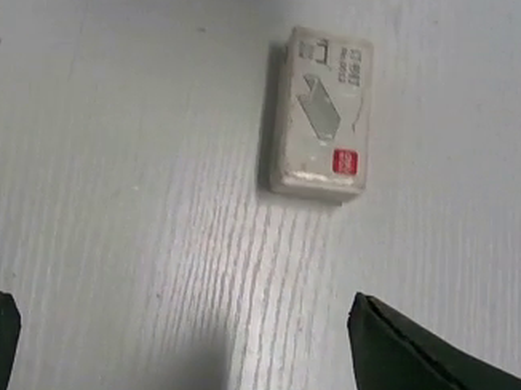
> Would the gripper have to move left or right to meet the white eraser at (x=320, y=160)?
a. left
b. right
b.
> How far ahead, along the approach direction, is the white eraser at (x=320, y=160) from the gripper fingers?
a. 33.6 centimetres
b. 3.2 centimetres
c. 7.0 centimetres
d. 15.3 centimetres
c.
